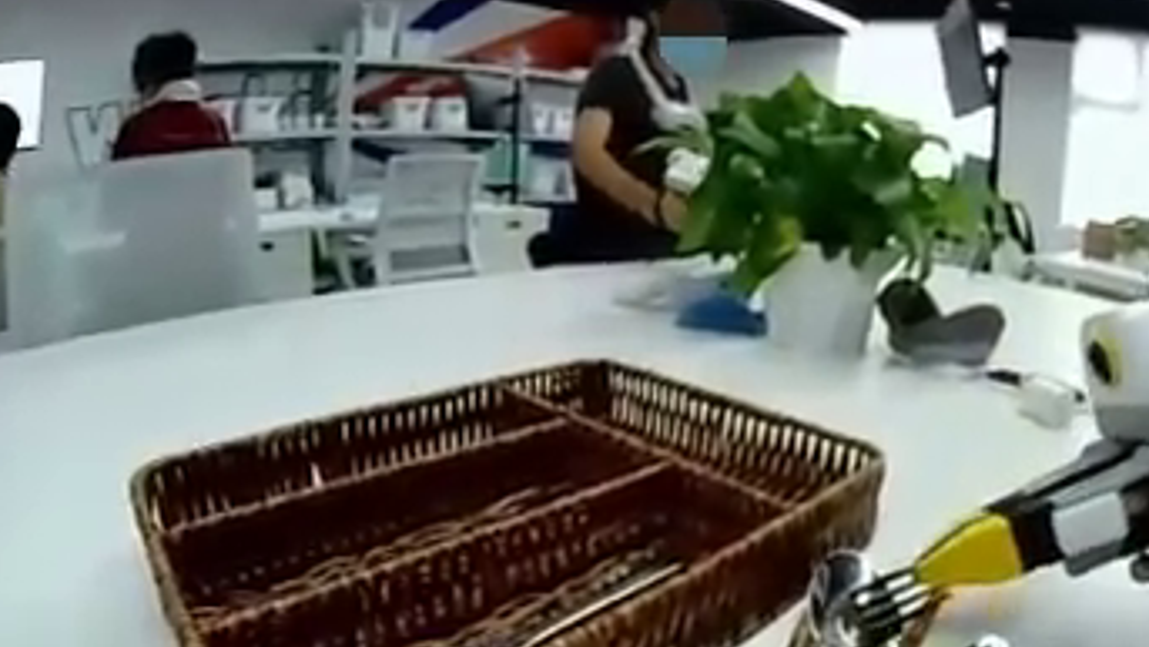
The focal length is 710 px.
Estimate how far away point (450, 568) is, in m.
0.28
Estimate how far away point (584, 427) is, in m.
0.41
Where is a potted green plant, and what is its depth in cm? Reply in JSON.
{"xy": [819, 199], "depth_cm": 70.8}
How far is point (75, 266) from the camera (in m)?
0.75
